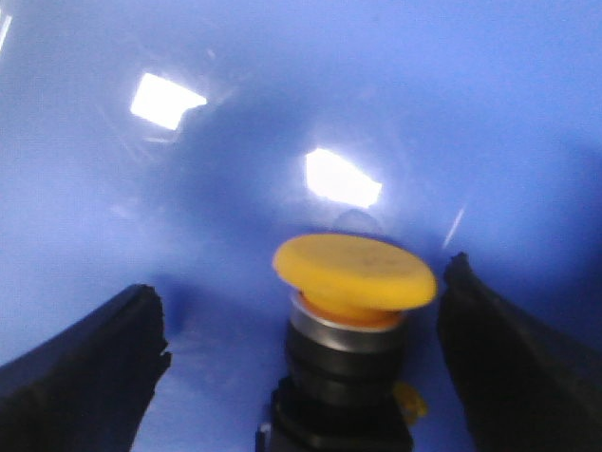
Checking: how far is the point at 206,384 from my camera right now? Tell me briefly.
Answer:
Depth: 0.14 meters.
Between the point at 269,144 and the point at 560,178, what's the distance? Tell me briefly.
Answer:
Roughly 0.08 meters in a straight line.
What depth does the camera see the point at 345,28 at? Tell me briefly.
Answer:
Around 0.12 meters.
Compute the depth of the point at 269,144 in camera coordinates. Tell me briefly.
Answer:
Looks like 0.13 meters.
